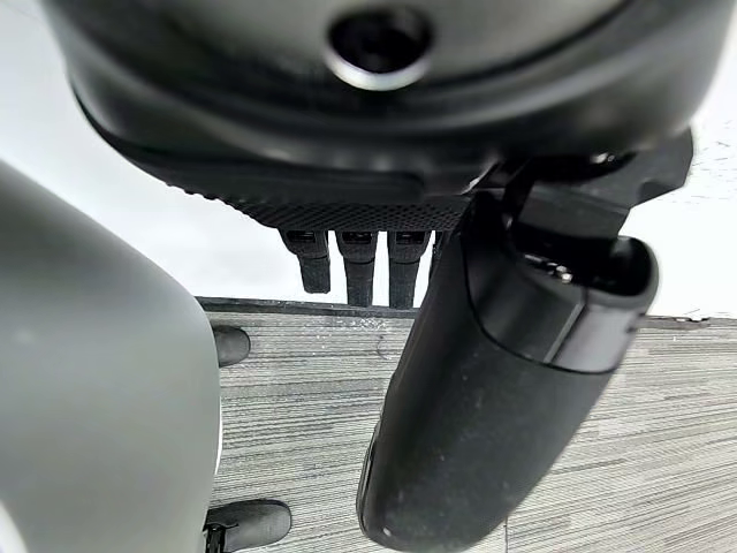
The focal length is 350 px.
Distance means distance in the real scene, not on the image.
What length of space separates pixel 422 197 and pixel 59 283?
9.3 centimetres

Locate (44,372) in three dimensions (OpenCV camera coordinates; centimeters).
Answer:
(-7.7, 1.9, 7.8)

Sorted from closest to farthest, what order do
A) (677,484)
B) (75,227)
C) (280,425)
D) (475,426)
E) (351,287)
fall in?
1. (475,426)
2. (75,227)
3. (351,287)
4. (280,425)
5. (677,484)

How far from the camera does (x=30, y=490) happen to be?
0.234 feet

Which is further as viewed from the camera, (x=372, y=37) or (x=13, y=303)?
(x=13, y=303)

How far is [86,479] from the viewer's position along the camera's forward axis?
0.083 m

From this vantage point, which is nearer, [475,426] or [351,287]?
[475,426]

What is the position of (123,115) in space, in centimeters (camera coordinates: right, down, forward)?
(-3.7, -2.5, 4.9)

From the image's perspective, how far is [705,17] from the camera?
4.7 centimetres

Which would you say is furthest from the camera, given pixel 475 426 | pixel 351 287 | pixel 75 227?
pixel 351 287

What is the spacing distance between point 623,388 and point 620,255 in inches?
40.78

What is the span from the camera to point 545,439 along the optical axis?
6.4 centimetres

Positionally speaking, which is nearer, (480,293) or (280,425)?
(480,293)

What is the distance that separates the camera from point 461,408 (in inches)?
2.52

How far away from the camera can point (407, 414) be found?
7.4 cm

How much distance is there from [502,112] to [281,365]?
0.585 metres

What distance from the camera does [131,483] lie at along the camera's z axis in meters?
0.094

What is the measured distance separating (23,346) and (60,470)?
2.9 centimetres

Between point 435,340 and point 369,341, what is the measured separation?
0.584 m

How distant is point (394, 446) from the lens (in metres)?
0.078

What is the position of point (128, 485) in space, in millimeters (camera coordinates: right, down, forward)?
(-69, 52, 93)

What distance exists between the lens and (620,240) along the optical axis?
0.204ft

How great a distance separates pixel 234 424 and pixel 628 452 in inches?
36.47
